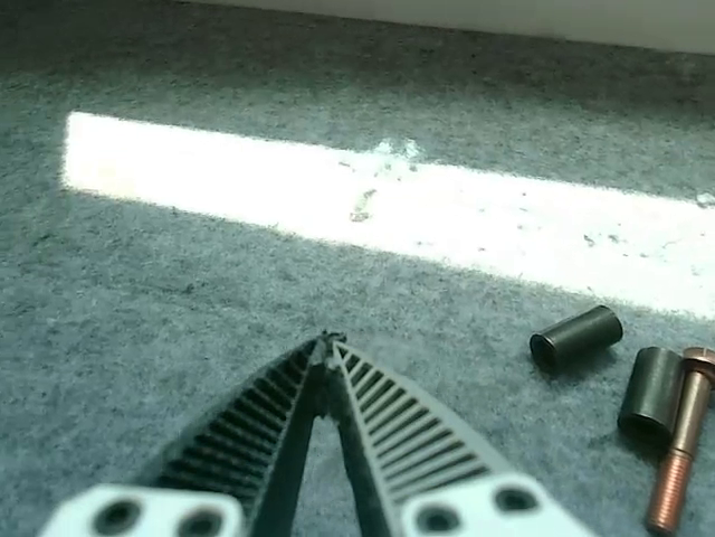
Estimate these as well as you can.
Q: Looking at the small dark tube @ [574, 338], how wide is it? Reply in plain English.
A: The breadth of the small dark tube @ [574, 338] is about 17 millimetres.
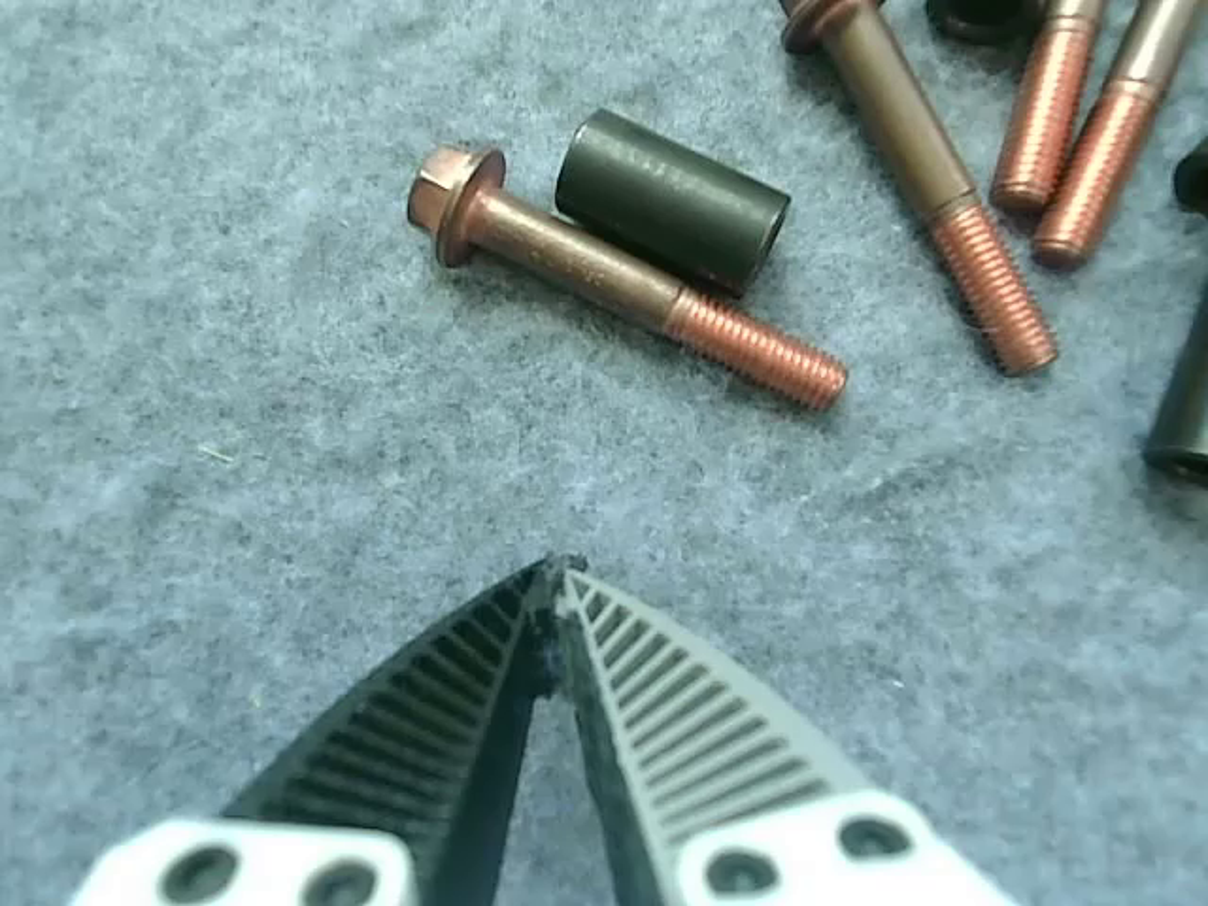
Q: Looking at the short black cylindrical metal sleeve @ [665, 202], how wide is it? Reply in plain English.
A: The breadth of the short black cylindrical metal sleeve @ [665, 202] is about 18 millimetres.
